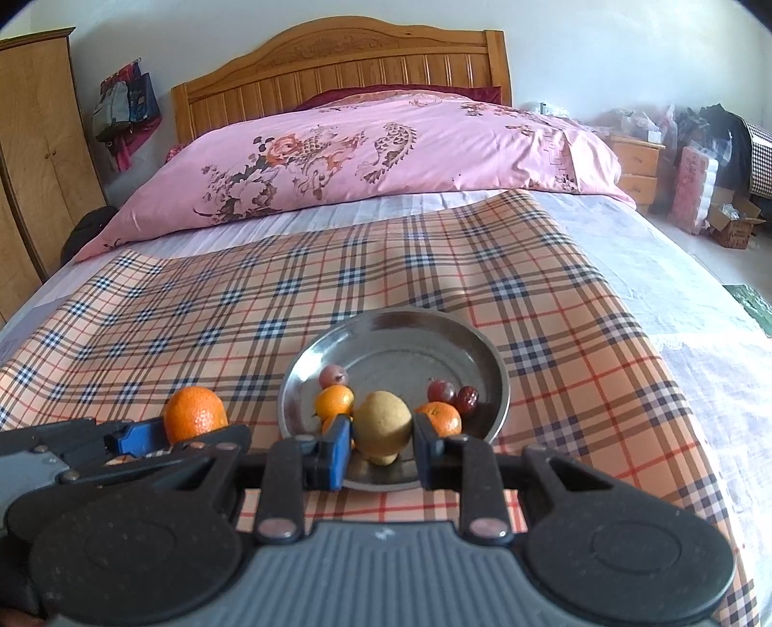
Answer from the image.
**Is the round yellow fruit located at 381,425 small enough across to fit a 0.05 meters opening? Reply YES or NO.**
YES

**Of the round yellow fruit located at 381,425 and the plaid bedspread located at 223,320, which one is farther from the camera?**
the plaid bedspread

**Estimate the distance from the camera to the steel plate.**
0.388 meters

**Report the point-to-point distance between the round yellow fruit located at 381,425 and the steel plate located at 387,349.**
0.257 meters

